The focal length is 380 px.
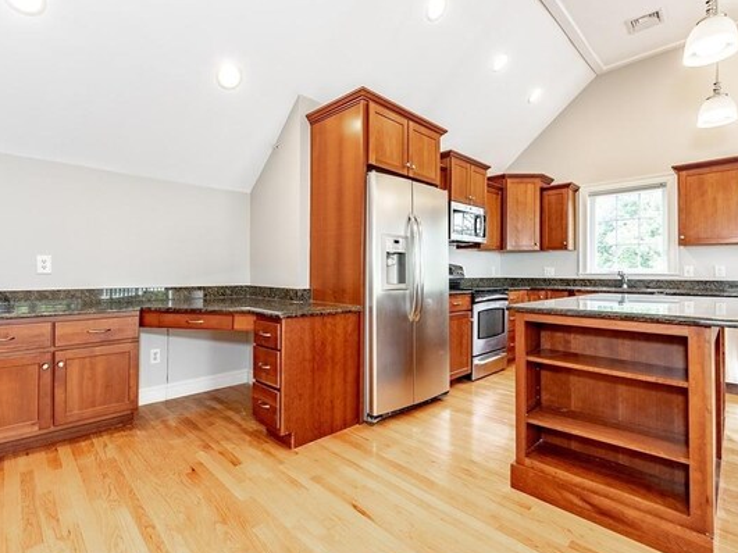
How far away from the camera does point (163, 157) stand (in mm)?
2976

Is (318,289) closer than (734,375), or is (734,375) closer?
(318,289)

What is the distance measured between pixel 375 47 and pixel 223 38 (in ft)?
3.92

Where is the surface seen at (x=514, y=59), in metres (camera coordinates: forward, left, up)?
(4.03, -1.51, 2.28)

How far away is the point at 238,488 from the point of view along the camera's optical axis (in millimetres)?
1912

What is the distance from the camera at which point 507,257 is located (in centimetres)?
569

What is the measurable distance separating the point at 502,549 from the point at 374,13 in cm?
329

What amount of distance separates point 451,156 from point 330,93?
59.4 inches

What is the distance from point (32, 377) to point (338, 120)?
2.57 metres

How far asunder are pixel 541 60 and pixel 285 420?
4.49 metres

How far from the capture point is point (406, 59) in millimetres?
3288

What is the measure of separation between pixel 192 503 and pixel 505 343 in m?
3.50

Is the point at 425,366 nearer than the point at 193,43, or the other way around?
the point at 193,43

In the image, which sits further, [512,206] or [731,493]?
[512,206]

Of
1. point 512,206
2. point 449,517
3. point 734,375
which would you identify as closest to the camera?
point 449,517

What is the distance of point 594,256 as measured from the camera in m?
5.06

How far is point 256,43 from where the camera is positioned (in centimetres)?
258

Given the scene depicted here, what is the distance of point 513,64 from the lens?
13.4ft

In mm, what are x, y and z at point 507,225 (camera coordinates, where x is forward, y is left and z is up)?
(4970, -1765, 655)

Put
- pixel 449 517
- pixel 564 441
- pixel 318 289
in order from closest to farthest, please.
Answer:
1. pixel 449 517
2. pixel 564 441
3. pixel 318 289

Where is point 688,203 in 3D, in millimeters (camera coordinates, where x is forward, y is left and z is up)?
(4061, -3262, 753)

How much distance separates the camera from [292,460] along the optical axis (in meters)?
2.22

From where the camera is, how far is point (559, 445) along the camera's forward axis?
2096mm
